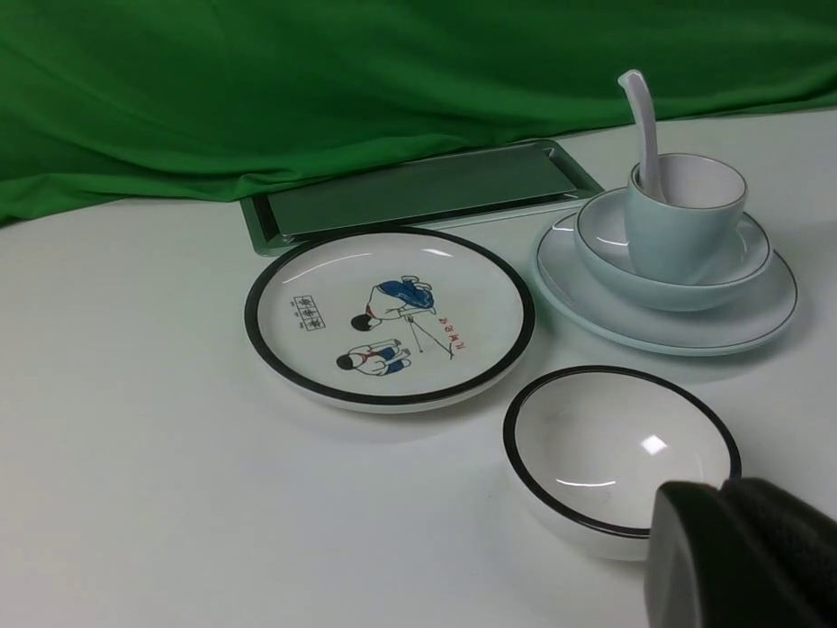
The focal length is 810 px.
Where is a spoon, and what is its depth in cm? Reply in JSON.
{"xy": [632, 82], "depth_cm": 50.0}
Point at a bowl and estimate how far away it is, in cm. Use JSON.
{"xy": [611, 433], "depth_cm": 45.6}
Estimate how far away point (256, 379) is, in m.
0.532
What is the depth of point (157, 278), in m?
0.624
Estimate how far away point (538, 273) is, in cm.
58.7
